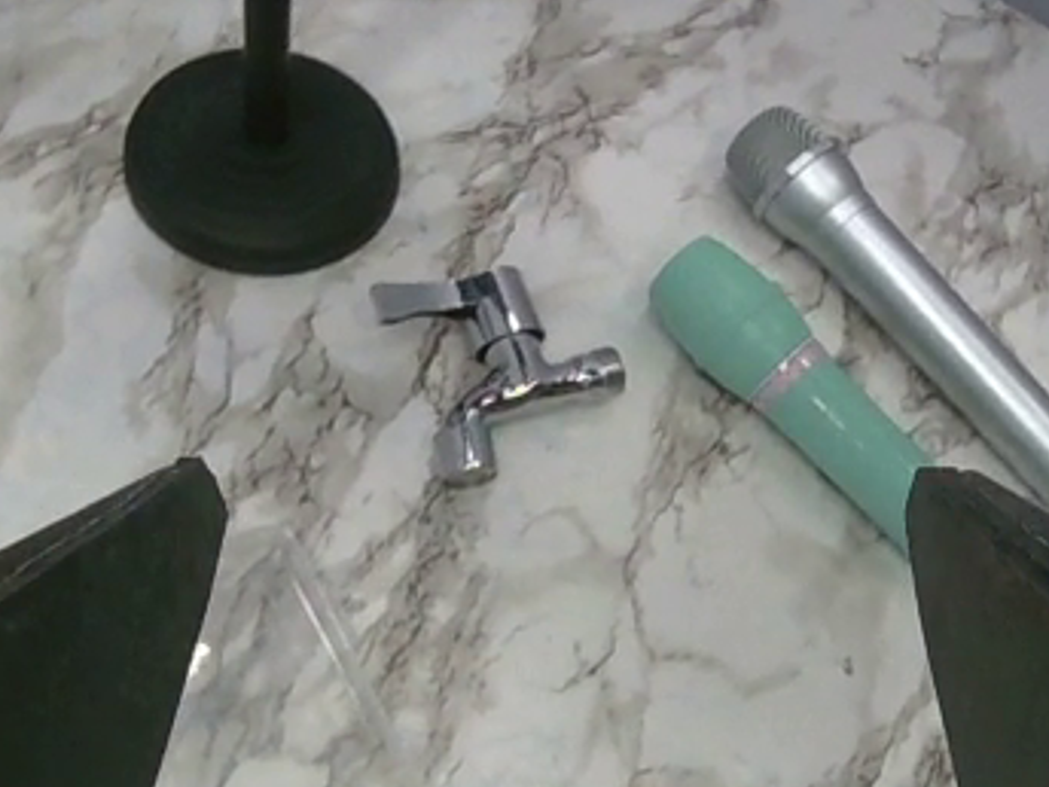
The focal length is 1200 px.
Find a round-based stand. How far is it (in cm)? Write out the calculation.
Location: (242, 202)
Edges: (126, 163), (397, 163)
Size in the image = 397 − 126 = 271 px
Physical size ≈ 10.7 cm
Distance from the camera = focal length × physical size ÷ size in the image = 1200 × 10.7 ÷ 271 = 47.4 cm
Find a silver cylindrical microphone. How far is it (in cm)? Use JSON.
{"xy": [791, 172], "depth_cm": 51.6}
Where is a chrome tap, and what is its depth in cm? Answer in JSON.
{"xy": [495, 300], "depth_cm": 46.2}
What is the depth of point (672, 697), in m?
0.427
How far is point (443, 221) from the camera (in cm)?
50.7
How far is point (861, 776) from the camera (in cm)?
42.9
